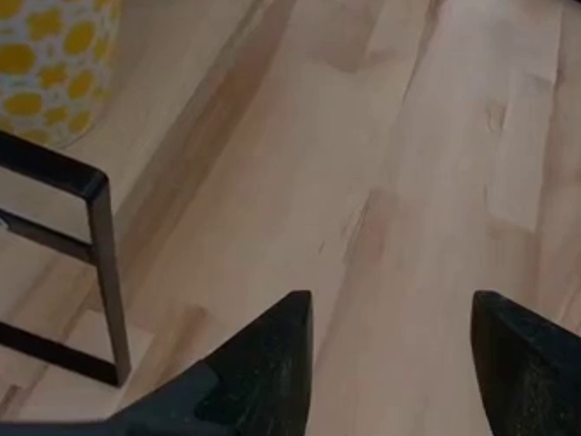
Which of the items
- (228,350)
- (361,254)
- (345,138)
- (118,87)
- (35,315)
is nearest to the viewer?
(228,350)

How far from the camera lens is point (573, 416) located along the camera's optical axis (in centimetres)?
6.5

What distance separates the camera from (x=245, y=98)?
1.458 feet

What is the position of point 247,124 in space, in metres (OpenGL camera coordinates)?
(-0.031, 0.071, -0.431)

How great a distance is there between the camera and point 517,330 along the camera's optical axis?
0.083m

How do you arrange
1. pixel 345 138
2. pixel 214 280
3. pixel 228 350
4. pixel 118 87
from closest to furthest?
pixel 228 350 < pixel 118 87 < pixel 214 280 < pixel 345 138

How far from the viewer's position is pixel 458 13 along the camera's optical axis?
56.1 cm

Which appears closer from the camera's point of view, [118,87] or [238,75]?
[118,87]

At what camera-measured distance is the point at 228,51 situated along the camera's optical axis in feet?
0.880

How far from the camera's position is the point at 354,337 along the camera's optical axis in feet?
1.164

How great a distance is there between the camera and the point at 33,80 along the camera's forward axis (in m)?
0.181

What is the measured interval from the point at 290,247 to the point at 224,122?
113mm

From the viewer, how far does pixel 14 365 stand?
0.313 meters

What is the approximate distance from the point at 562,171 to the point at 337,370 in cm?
28.2

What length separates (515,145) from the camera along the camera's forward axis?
0.477 meters

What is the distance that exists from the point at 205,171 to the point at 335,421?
0.189 metres

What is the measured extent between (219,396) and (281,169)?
0.353m

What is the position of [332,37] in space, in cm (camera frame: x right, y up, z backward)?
(3.8, 16.1, -50.2)

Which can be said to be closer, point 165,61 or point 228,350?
point 228,350

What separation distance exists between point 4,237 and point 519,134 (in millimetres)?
406

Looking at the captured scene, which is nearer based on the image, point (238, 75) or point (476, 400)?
point (476, 400)

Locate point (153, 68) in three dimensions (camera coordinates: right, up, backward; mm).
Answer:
(-56, 62, -242)

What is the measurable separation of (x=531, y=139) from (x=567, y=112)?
0.067 meters
